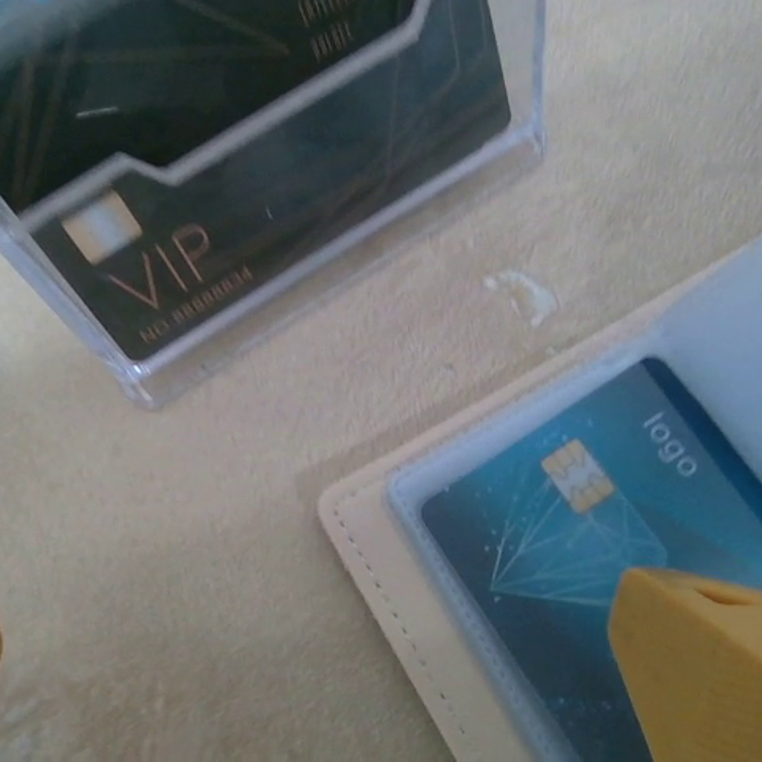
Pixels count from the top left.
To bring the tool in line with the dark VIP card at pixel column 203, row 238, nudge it left.
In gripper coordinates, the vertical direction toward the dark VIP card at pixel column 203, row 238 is up.
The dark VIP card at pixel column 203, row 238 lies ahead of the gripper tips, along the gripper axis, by 4.3 cm.
